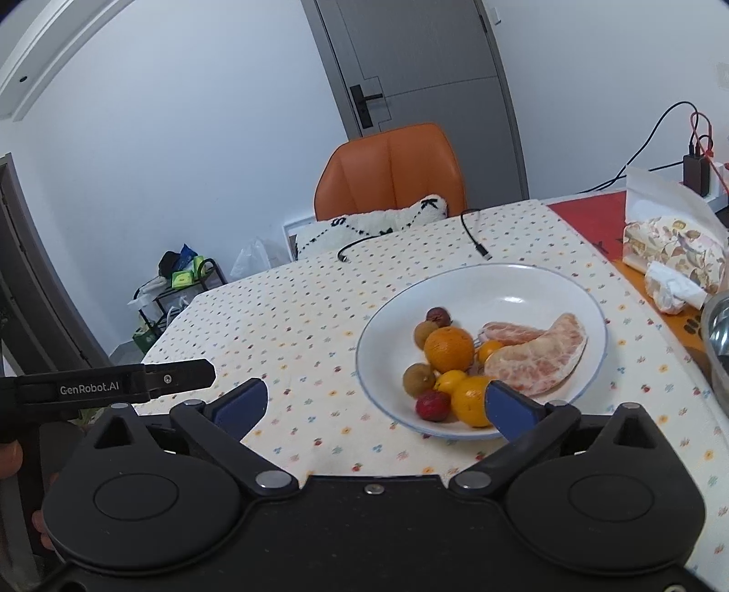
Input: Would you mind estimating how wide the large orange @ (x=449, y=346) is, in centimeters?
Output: 4.0cm
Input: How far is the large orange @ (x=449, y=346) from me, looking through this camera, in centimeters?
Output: 25.8cm
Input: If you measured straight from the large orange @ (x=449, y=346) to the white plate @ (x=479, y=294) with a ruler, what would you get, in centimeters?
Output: 10.1cm
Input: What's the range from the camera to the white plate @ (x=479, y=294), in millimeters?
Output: 335mm
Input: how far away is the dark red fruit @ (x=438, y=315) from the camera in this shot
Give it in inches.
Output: 12.4in
